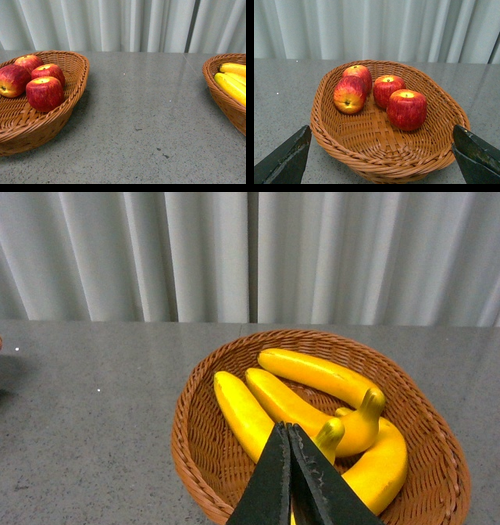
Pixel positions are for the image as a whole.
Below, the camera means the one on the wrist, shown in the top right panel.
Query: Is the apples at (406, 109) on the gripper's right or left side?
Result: Right
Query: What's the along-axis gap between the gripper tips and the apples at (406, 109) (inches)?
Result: 5.7 in
